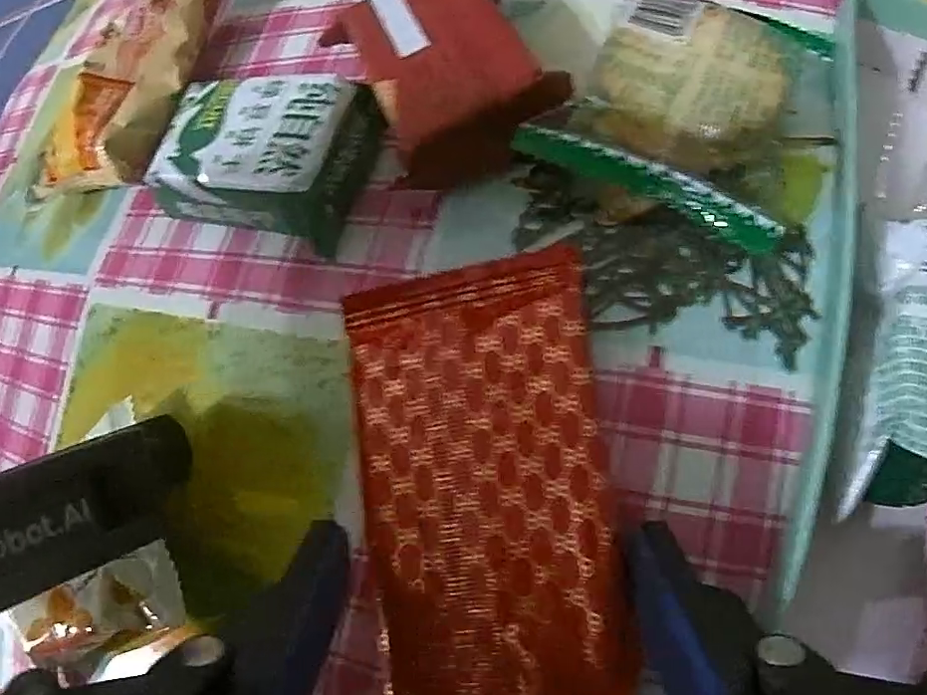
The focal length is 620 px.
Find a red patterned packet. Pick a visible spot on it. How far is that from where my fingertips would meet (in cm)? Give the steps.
Where the fingertips would meet: at (489, 540), depth ≈ 12.9 cm
Red patterned packet: at (491, 516), depth ≈ 12.4 cm
Ahead = object depth − fingertip depth = 12.4 − 12.9 = -0.5 cm
Right of the fingertips ≈ 0.0 cm
Down from the fingertips ≈ -0.7 cm
Straight-line distance = √(ahead² + right² + down²) = √((-0.5)² + 0.0² + (-0.7)²) = 0.9 cm
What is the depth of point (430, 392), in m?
0.136
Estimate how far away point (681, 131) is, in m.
0.129
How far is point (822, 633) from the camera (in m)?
0.109
